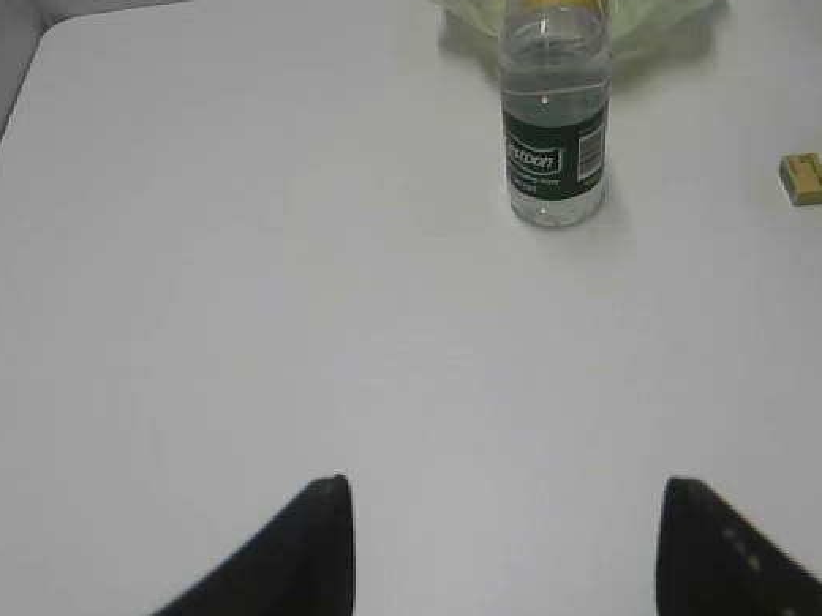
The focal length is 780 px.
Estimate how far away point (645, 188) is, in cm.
47.9
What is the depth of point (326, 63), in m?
0.583
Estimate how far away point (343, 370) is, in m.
0.411
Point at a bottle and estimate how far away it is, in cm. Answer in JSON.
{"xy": [554, 37], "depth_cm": 37.7}
